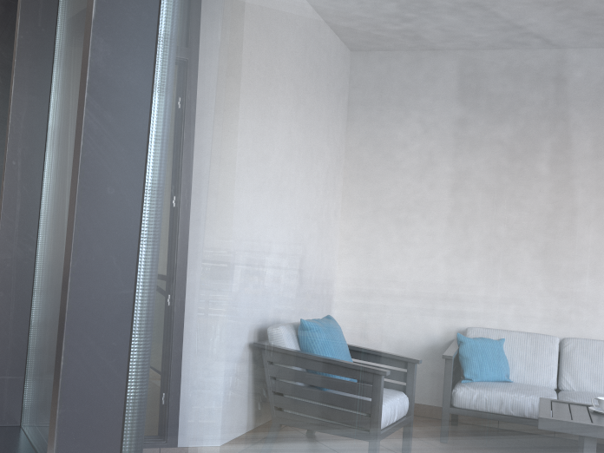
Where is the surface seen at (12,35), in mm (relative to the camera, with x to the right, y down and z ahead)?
(-1382, -915, 3623)

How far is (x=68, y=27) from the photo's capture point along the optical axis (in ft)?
7.67

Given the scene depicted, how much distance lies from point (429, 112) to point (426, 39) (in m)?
0.07

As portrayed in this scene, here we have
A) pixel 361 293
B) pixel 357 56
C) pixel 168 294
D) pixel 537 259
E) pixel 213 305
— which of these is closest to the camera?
pixel 537 259

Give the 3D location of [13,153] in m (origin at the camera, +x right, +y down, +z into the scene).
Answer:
(-0.94, -0.24, 2.46)

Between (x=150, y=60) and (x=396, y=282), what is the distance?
891mm

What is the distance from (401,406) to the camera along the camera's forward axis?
65 cm

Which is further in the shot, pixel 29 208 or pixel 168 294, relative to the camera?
pixel 29 208

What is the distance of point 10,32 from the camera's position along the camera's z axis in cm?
362

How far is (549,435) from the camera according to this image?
51 centimetres

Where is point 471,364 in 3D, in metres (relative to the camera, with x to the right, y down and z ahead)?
(0.13, 0.10, 0.58)

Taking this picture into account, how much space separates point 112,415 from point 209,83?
24.8 inches

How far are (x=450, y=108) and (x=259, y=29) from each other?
0.44 metres

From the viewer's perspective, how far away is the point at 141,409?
1298mm

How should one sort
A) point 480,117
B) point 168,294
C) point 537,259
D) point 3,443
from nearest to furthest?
1. point 537,259
2. point 480,117
3. point 168,294
4. point 3,443

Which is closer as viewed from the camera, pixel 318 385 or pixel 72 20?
pixel 318 385

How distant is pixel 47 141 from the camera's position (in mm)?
2500

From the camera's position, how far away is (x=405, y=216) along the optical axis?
673mm

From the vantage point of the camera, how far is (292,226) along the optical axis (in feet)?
2.82

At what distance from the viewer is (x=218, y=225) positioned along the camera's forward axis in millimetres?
1064

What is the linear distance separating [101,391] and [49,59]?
4.96 feet

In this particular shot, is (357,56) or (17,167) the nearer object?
(357,56)

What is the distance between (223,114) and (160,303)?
352 mm
